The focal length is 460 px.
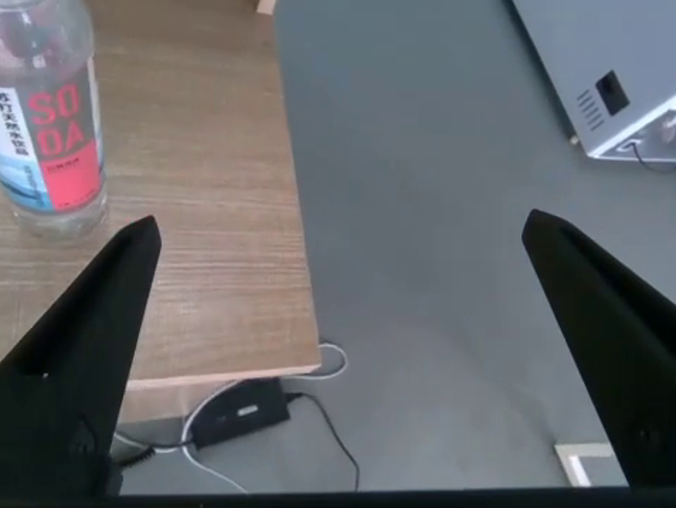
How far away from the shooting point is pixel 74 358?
2.93 inches

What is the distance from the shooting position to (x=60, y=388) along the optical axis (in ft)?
0.228

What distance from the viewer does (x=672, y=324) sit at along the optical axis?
0.085 metres

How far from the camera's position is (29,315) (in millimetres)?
260

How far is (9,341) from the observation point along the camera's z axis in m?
0.251

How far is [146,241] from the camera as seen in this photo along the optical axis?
10.5 cm
